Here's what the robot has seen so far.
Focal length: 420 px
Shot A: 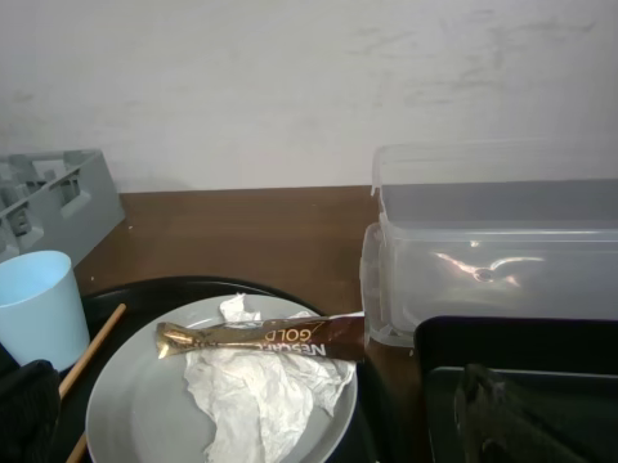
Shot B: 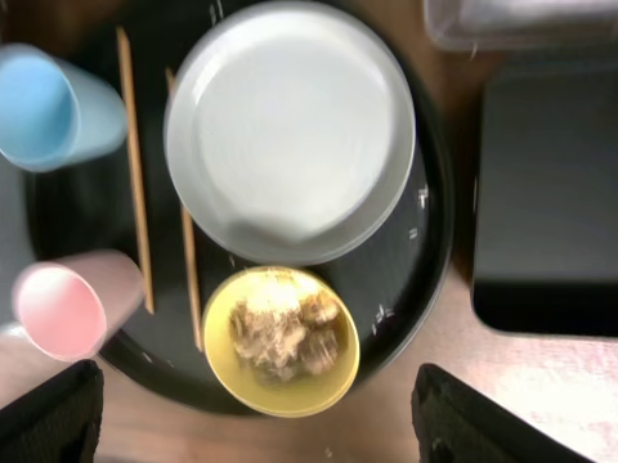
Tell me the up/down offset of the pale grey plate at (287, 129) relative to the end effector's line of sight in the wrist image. up: 0.3 inches
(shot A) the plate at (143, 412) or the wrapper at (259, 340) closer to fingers the wrapper
